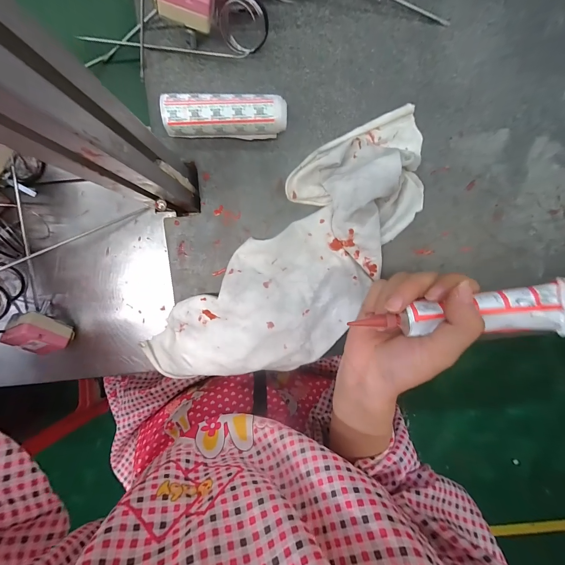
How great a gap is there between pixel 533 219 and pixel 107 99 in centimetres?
39.8

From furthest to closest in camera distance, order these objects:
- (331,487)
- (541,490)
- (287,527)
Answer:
1. (541,490)
2. (331,487)
3. (287,527)

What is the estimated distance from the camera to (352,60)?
278 millimetres

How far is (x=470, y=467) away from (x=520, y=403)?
13.12 inches

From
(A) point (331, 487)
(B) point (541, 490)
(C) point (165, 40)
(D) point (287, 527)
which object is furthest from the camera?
(B) point (541, 490)

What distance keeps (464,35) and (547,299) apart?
0.920 feet

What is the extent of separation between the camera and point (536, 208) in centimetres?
29.2

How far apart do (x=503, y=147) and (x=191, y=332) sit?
1.263ft

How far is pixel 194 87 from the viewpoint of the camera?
0.909 feet

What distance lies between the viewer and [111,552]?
0.511 ft

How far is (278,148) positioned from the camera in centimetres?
28.6

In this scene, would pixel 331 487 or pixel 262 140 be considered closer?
pixel 331 487

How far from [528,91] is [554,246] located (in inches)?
6.53

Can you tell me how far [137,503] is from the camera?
184 mm

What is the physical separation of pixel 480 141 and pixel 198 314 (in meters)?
0.35

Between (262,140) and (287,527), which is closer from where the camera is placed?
(287,527)

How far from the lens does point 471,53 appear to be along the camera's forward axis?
27.9cm

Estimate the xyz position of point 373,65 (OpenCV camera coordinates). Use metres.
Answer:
(0.093, -0.223, 0.278)

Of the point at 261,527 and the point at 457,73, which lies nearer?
the point at 261,527

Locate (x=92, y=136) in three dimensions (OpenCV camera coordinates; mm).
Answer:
(-98, -75, 140)

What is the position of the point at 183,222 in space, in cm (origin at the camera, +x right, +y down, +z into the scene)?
(-10.5, -6.3, 28.8)

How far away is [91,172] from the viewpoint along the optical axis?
7.04 inches

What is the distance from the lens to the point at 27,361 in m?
0.31
